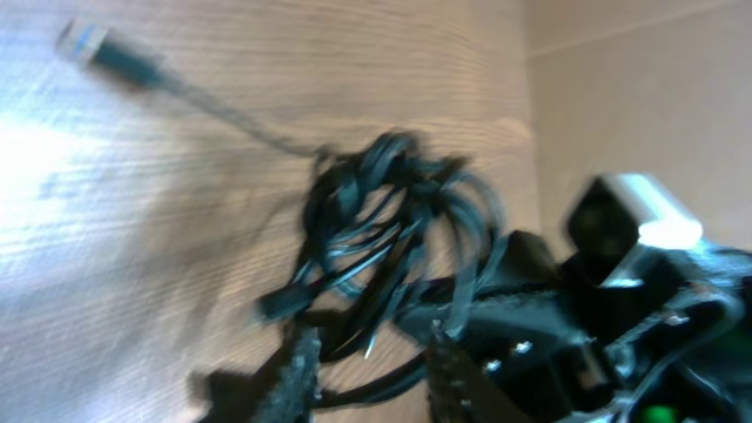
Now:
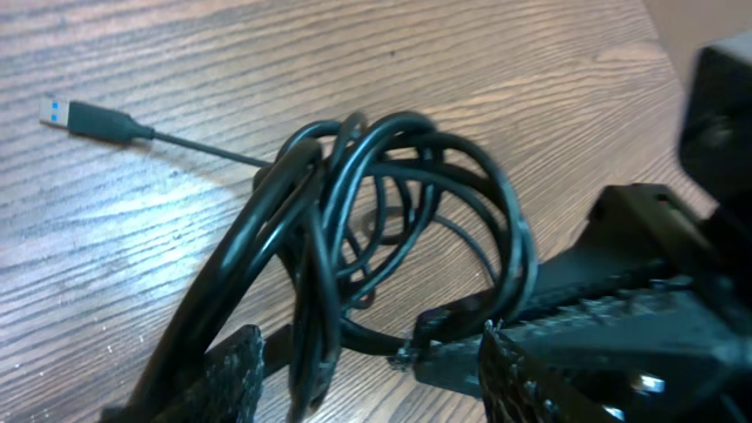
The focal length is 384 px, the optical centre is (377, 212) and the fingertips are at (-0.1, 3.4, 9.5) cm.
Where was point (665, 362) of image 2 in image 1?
[533, 335]
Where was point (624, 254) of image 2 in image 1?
[524, 273]
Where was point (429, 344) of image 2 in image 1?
[408, 305]
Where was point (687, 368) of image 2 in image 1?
[543, 340]
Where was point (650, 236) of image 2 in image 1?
[535, 266]
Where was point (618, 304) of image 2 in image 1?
[517, 301]
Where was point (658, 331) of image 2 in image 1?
[534, 318]
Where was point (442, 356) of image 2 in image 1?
[415, 314]
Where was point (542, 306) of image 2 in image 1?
[478, 294]
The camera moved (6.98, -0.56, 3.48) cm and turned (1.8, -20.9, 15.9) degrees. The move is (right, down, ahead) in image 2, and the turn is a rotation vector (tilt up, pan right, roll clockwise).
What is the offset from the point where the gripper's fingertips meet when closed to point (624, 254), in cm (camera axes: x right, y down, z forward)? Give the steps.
Match in image 1: (524, 273)
Lens distortion: small
With the camera's turn undone = (524, 273) rotated by (-1.8, 20.9, -15.9) degrees = (738, 226)
Parallax in x = 738 − 624 = 114 px
Pixels from centre = 738 − 377 = 361 px
Depth = (focal length × move right − pixels from centre × move ahead) ÷ parallax = (384 × 6.98 − 361 × 3.48) ÷ 114 = (2680.32 − 1256.28) ÷ 114 = 1424.04 ÷ 114 = 12.5 cm
Right of the camera ≈ 8.2 cm
Down from the camera ≈ 1.4 cm
Offset = (right, down, depth) − fingertips = (8.2, 1.4, 12.5) − (-0.1, 3.4, 9.5) = (8.3, -2.0, 3.0) cm
Between the fingers? no
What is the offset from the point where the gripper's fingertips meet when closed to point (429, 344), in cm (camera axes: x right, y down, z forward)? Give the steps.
Match in image 1: (408, 305)
Lens distortion: small
With the camera's turn undone = (408, 305) rotated by (-1.8, 20.9, -15.9) degrees = (590, 295)
Parallax in x = 590 − 429 = 161 px
Pixels from centre = 590 − 377 = 213 px
Depth = (focal length × move right − pixels from centre × move ahead) ÷ parallax = (384 × 6.98 − 213 × 3.48) ÷ 161 = (2680.32 − 741.24) ÷ 161 = 1939.08 ÷ 161 = 12.0 cm
Right of the camera = (x − centre x) × depth ÷ focal length = (429 − 377) × 12.0 ÷ 384 = 1.6 cm
Down from the camera = (y − centre y) × depth ÷ focal length = (344 − 212) × 12.0 ÷ 384 = 4.1 cm
Offset = (right, down, depth) − fingertips = (1.6, 4.1, 12.0) − (-0.1, 3.4, 9.5) = (1.7, 0.7, 2.5) cm
Between the fingers? no
